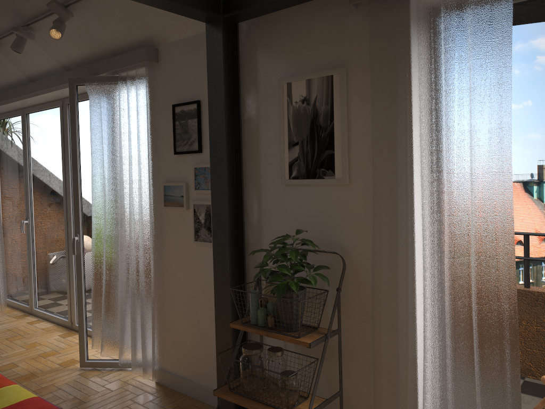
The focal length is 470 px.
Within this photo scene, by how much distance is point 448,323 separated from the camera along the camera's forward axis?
6.40ft

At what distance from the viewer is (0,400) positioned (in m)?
3.14

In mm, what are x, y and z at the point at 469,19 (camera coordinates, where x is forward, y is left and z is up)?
(1919, -803, 671)

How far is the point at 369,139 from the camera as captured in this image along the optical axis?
2265mm

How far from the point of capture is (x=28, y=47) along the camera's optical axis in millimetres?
3937

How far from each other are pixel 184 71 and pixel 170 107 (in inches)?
10.8

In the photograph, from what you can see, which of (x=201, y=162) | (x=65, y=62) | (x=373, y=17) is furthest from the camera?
(x=65, y=62)

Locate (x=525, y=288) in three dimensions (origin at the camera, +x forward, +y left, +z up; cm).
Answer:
(207, -111, -46)

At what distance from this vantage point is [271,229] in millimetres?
2676

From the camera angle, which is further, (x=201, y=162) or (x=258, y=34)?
(x=201, y=162)

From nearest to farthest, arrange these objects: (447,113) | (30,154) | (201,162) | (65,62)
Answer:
(447,113)
(201,162)
(65,62)
(30,154)

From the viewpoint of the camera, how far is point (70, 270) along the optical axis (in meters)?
4.59

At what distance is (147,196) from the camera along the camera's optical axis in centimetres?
335

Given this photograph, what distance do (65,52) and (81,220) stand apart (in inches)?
53.4

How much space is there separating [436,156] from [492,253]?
1.50 ft

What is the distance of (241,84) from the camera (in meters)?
2.77

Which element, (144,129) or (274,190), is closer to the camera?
(274,190)

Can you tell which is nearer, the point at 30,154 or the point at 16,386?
the point at 16,386

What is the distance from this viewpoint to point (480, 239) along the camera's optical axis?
188cm

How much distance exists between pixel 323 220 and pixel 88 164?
2.09 metres

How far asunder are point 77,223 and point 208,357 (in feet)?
4.82

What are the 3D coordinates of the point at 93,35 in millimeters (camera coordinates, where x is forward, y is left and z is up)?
(3441, 1307, 1087)

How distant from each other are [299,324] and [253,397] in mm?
443
